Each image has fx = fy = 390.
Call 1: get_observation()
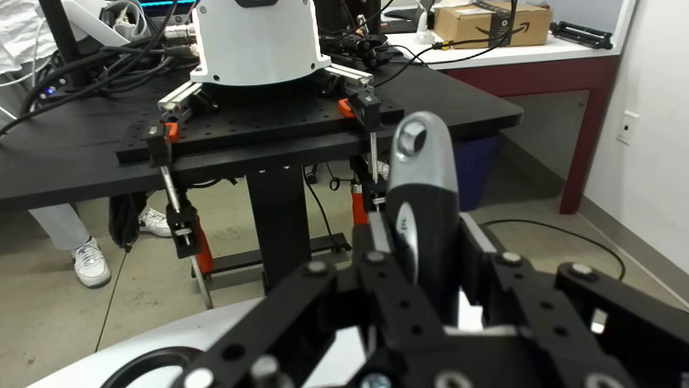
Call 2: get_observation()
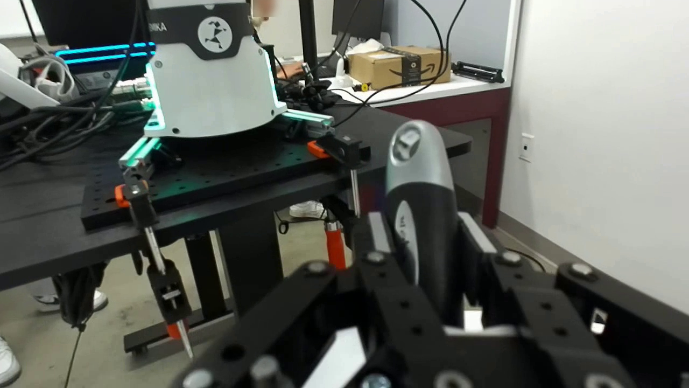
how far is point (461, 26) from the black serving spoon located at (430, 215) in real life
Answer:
My estimate is 193.6 centimeters.
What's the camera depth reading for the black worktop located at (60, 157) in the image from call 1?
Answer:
40.3 centimeters or so.
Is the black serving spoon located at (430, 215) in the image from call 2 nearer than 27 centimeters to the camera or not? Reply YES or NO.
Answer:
YES
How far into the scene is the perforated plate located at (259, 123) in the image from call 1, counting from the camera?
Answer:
42.7 centimeters, roughly.
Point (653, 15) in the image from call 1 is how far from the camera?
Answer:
Close to 136.4 centimeters.
